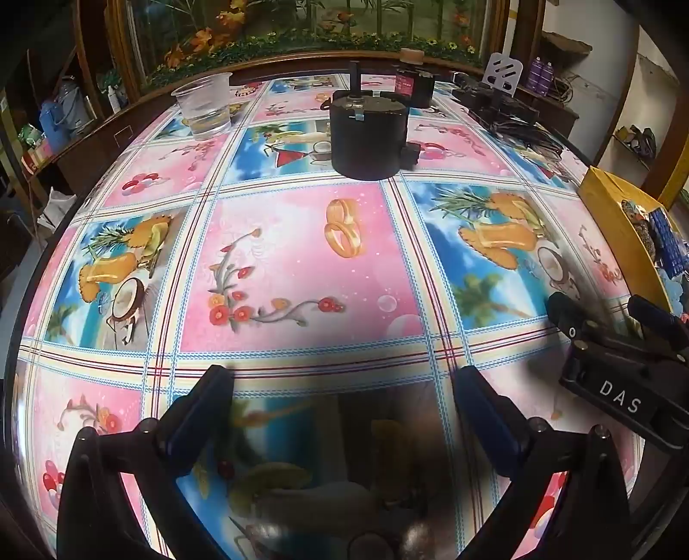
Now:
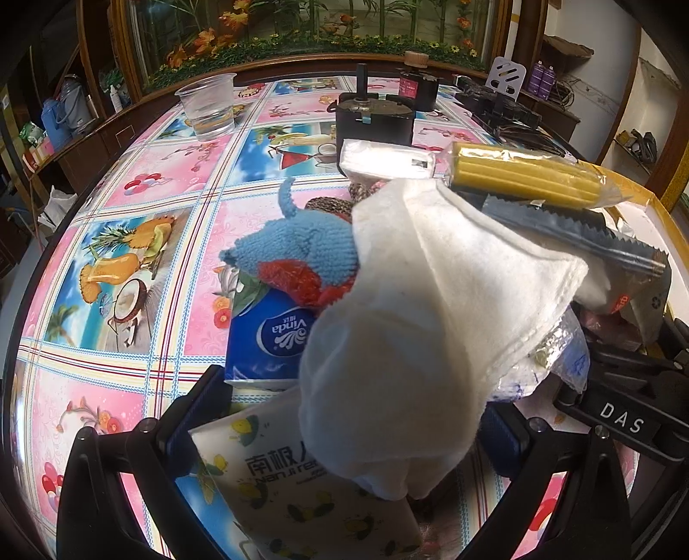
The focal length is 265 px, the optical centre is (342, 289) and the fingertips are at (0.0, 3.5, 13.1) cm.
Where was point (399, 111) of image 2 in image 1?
[393, 108]
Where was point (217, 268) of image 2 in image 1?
[212, 265]
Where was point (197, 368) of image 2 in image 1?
[193, 365]
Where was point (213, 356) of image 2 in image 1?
[209, 352]
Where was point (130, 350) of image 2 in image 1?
[128, 348]
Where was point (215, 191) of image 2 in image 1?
[211, 189]
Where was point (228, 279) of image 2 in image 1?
[224, 277]
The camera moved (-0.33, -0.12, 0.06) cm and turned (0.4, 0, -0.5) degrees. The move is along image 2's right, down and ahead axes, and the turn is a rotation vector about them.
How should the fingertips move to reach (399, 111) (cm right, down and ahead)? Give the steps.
Same point in image 1: (393, 108)
Lens distortion: too large to triangulate
Depth ≈ 15.4 cm
Right of the camera ≈ 4.0 cm
Down from the camera ≈ -12.6 cm
Offset = (right, down, depth) - fingertips = (4.0, -12.6, 15.4) - (0.0, 3.5, 13.1) = (4.0, -16.1, 2.3) cm
Between the fingers? no
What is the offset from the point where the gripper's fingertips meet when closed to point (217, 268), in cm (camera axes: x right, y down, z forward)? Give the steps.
Same point in image 1: (212, 265)
Lens distortion: small
Corrected for the turn = (212, 265) rotated by (-0.4, 0, 0.5) degrees = (212, 266)
Disparity in x = 212 - 217 = -5 px, too small to triangulate
Depth ≈ 14.9 cm
Right of the camera ≈ -7.7 cm
Down from the camera ≈ -1.3 cm
Offset = (right, down, depth) - fingertips = (-7.7, -1.3, 14.9) - (0.0, 3.5, 13.1) = (-7.7, -4.8, 1.8) cm
Between the fingers? no
